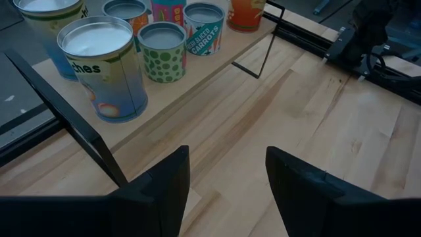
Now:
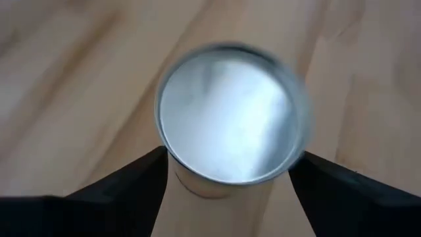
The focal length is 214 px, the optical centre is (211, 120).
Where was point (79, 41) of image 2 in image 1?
[189, 220]
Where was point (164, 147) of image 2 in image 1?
on the gripper
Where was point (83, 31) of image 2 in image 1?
[192, 212]
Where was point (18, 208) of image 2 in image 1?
on the gripper
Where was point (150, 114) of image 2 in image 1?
out of view
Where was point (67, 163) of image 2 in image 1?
out of view
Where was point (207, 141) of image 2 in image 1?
out of view
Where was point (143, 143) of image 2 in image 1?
out of view
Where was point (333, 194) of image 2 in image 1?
on the gripper
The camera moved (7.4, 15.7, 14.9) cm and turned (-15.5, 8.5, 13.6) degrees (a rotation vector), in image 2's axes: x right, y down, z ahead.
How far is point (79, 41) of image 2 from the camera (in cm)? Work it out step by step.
Match in image 1: (189, 220)
Lens distortion: small
With the camera's turn undone = (189, 220) rotated by (15.5, -8.5, -13.6) degrees = (176, 163)
Parallax in y = 163 - 41 = 122 px
Pixels from centre = 163 - 120 = 43 px
Depth = (focal length · move down - pixels from centre · move ahead) / parallax = (214 · 15.7 - 43 · 14.9) / 122 = (3359.8 - 640.7) / 122 = 2719.1 / 122 = 22.3 cm
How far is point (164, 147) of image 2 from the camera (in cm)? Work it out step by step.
Match in image 1: it moves with the camera, so can't triangulate
Estimated depth ≈ 10.1 cm
